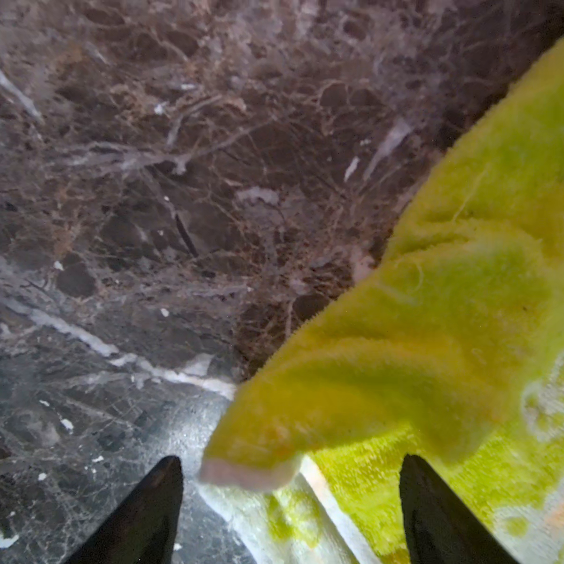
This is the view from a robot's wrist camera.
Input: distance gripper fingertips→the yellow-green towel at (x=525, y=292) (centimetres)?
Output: Looks like 9.0 centimetres.
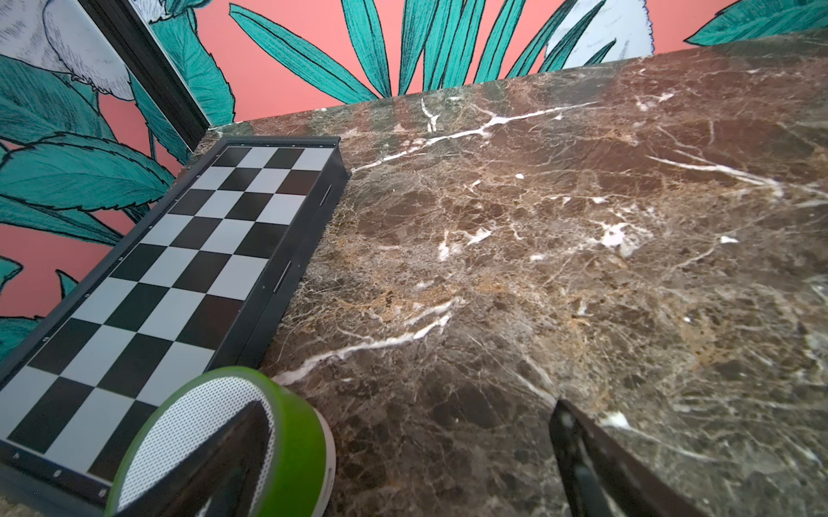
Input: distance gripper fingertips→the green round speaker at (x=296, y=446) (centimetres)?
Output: Looks like 3.9 centimetres.
